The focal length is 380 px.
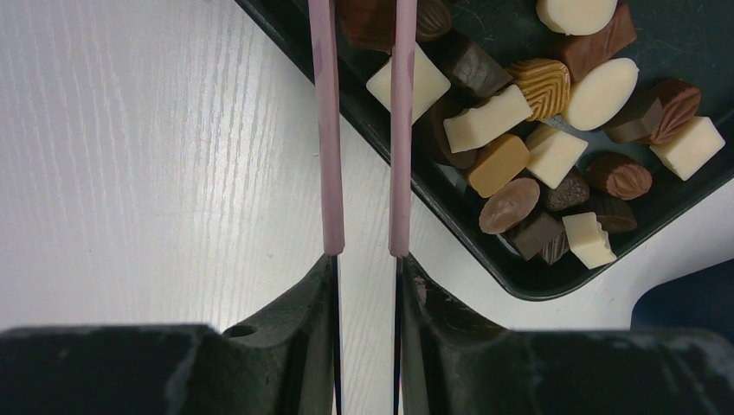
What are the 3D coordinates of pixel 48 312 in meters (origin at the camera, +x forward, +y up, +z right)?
(0.194, -0.054, -0.170)

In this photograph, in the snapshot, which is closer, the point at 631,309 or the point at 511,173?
the point at 511,173

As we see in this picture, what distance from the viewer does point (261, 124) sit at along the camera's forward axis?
172mm

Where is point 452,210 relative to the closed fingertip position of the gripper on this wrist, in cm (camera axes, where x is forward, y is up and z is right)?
(3.7, 1.8, 4.2)

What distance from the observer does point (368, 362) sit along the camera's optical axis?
0.25 m

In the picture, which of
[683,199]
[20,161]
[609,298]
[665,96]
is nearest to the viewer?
[20,161]

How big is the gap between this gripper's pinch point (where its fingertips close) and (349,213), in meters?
0.06

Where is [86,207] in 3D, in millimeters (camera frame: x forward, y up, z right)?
(174, 0, -134)

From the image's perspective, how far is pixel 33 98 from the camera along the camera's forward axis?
5.92 inches

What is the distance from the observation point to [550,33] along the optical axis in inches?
6.87

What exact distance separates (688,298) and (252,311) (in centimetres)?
29.3

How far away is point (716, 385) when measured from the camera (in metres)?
0.03

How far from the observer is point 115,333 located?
3.4cm

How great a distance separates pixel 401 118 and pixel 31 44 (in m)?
0.15

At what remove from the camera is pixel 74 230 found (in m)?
0.18

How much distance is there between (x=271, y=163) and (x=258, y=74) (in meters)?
0.04

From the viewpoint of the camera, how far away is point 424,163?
0.18m

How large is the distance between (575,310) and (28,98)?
0.33m

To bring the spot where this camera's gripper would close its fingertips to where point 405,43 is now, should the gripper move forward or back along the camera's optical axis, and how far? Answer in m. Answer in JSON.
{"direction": "back", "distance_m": 0.046}

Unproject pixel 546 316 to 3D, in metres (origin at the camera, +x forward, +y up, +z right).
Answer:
(0.267, -0.077, 0.125)

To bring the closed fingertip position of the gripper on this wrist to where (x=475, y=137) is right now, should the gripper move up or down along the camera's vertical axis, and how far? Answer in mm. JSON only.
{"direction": "up", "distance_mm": 48}

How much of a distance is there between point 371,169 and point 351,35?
0.271ft

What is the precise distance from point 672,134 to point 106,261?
0.985ft

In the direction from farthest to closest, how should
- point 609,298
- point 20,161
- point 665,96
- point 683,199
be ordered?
1. point 609,298
2. point 683,199
3. point 665,96
4. point 20,161

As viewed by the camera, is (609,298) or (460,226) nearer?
(460,226)

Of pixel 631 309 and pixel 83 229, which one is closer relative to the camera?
pixel 83 229

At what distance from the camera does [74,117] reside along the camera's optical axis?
0.511ft
